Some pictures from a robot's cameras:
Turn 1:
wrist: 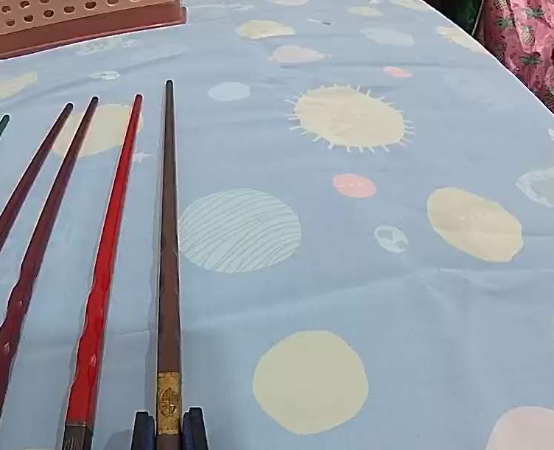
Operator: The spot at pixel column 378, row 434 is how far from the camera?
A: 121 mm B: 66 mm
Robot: A: 121 mm
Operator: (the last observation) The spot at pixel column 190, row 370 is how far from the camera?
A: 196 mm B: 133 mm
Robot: B: 133 mm
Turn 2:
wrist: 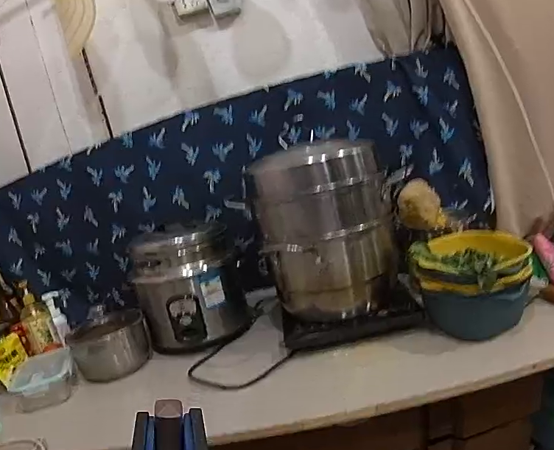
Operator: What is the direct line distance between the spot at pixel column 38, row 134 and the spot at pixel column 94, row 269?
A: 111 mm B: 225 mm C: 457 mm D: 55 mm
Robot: C: 457 mm
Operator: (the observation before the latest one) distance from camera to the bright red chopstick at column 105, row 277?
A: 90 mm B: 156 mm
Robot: B: 156 mm
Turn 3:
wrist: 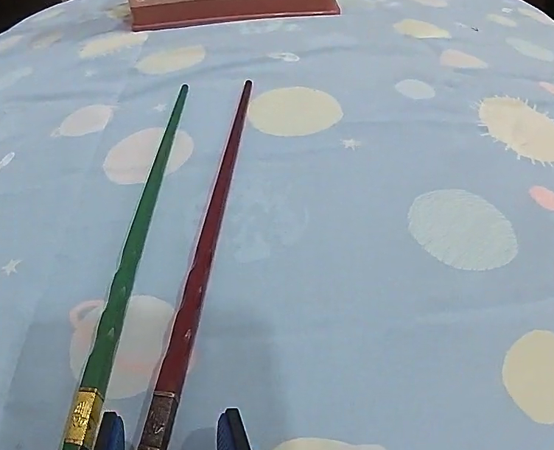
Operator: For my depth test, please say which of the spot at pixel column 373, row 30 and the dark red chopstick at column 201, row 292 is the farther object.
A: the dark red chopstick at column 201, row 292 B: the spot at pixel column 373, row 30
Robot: B: the spot at pixel column 373, row 30
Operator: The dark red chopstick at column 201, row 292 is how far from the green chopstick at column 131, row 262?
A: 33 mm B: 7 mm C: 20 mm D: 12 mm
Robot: A: 33 mm
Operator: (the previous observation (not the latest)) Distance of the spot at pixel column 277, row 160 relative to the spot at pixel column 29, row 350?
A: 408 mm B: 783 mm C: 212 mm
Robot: B: 783 mm
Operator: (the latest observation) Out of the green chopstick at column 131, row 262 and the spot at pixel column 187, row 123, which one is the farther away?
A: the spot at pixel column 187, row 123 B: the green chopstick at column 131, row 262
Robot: A: the spot at pixel column 187, row 123
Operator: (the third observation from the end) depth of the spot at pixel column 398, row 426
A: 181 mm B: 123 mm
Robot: B: 123 mm
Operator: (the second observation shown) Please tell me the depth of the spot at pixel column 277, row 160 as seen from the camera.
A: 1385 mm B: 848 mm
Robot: B: 848 mm
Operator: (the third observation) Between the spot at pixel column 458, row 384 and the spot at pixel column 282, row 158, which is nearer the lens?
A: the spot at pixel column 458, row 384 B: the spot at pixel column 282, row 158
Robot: A: the spot at pixel column 458, row 384
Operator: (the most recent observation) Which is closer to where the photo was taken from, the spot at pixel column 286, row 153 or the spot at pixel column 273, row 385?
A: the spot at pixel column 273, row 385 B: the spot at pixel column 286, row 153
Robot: A: the spot at pixel column 273, row 385
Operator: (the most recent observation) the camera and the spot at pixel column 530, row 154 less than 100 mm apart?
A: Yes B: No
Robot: B: No
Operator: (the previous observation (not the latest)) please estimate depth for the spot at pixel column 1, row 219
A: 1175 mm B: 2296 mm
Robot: A: 1175 mm
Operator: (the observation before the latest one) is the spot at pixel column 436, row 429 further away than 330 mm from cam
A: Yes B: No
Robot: A: Yes
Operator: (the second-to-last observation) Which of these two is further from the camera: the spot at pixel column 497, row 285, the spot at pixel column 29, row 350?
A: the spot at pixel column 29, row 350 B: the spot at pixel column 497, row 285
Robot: A: the spot at pixel column 29, row 350
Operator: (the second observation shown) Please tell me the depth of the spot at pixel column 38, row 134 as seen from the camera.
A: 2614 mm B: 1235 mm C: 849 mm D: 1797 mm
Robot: B: 1235 mm
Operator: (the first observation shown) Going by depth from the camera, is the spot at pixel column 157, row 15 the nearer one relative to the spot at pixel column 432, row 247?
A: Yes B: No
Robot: B: No
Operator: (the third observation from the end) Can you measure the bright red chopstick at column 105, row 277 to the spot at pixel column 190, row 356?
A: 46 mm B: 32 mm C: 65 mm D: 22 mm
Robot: A: 46 mm
